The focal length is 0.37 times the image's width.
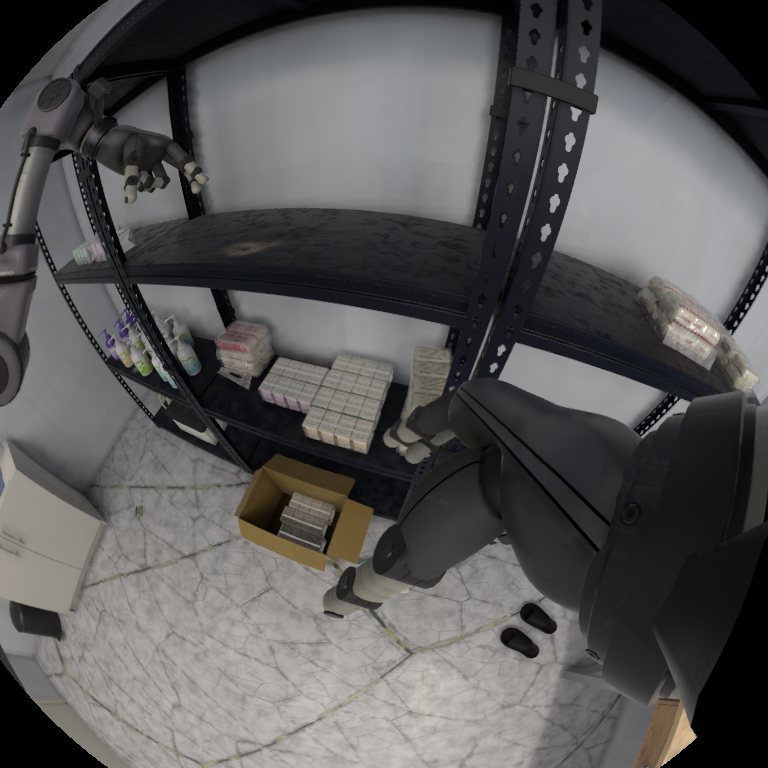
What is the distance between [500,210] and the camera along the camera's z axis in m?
0.256

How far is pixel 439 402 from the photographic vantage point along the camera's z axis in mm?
141

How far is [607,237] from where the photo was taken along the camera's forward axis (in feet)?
1.574

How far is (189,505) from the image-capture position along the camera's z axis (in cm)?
127.3

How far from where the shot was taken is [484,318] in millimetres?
370

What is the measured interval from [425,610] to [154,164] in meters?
1.687

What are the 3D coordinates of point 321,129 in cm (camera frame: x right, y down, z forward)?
(-15.0, -61.0, 47.9)

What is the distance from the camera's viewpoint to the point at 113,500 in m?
1.172

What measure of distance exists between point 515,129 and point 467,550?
1.116ft

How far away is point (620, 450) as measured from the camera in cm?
4.2

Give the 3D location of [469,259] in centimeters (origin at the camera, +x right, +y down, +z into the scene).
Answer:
(14.5, -21.1, 43.7)

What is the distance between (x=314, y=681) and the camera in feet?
2.500

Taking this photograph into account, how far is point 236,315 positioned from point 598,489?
1.243m

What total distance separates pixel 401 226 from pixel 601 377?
819 mm

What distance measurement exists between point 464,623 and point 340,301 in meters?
1.460

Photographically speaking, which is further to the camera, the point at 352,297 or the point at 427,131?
the point at 427,131

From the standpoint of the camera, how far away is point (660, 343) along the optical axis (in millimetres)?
341

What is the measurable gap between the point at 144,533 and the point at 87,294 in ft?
4.988

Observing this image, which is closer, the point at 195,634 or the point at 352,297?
the point at 352,297

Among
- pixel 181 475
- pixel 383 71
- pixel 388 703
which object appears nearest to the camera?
pixel 383 71

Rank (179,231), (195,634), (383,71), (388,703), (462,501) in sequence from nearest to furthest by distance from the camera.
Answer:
(462,501) < (383,71) < (179,231) < (388,703) < (195,634)

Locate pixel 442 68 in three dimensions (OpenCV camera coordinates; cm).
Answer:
(12.1, -65.2, 31.6)
